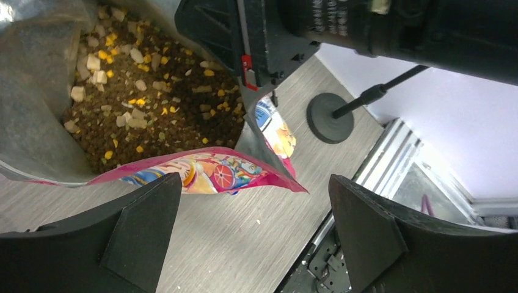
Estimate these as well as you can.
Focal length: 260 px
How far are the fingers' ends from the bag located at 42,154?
around 18.5 cm

